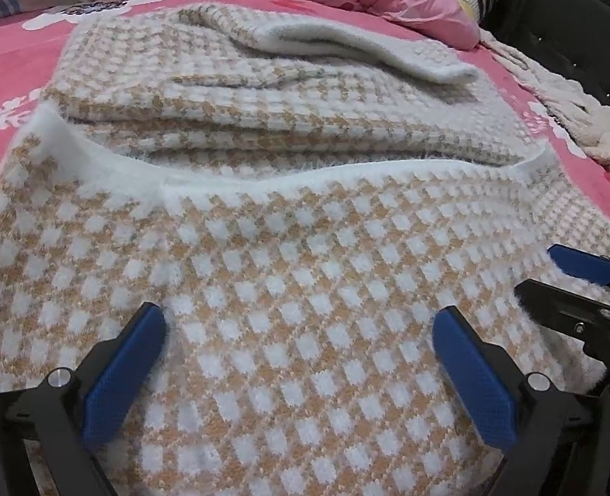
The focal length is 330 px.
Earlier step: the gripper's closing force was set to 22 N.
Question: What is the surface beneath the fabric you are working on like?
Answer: A pink cloth with white patterns

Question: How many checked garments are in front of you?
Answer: One

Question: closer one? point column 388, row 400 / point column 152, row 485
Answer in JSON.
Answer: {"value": "point column 152, row 485"}

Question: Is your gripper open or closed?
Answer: The gripper is open, with its fingers spread apart.

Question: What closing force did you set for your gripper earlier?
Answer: The closing force was set to 22 N.

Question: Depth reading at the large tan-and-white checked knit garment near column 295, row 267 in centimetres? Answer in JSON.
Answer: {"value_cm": 12.2}

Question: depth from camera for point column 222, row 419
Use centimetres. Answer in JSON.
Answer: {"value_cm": 8.8}

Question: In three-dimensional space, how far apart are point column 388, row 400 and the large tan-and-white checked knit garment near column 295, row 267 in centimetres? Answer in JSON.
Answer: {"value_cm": 5.8}

